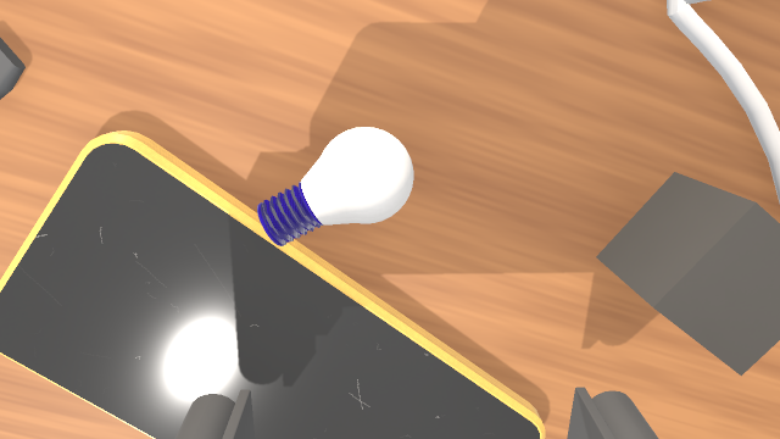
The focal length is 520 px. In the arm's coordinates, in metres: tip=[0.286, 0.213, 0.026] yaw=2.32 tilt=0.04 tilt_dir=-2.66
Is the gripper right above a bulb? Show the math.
Bulb: at (343, 187)
Spot straight below the gripper: (407, 382)
Offset right in the picture ≈ -0.016 m
Offset up in the picture ≈ 0.059 m
Picture right, in the arm's axes = (cos(yaw), sin(yaw)) = (cos(2.32), sin(2.32)) = (-0.681, 0.732)
Picture up, in the arm's axes = (-sin(yaw), cos(yaw)) = (-0.732, -0.681)
Move = offset right * picture right + offset up * picture up = -0.016 * (-0.681, 0.732) + 0.059 * (-0.732, -0.681) = (-0.032, -0.052) m
New position = tip + move = (0.286, 0.213) + (-0.032, -0.052) = (0.254, 0.161) m
Distance to move = sqrt((-0.032)^2 + (-0.052)^2) = 0.061 m
Lined up (within 0.02 m)? 0.061 >= 0.02, so no
